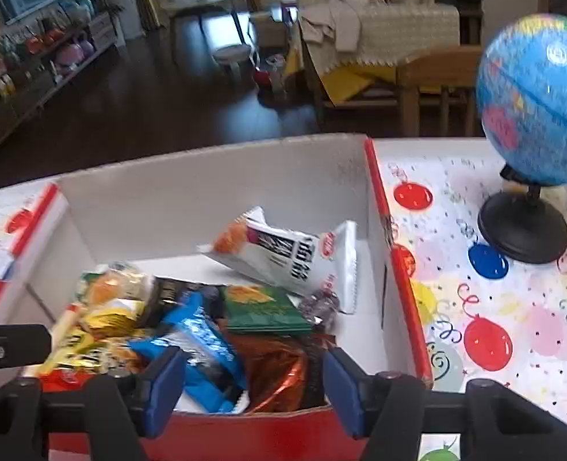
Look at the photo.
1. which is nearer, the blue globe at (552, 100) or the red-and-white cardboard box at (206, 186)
the blue globe
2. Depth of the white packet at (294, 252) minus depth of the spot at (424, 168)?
-0.137m
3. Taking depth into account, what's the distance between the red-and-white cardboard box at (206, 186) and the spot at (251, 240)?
0.064m
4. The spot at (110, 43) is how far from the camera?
3.783m
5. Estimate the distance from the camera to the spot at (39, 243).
0.311m
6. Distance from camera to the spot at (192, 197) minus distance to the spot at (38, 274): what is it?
0.059m
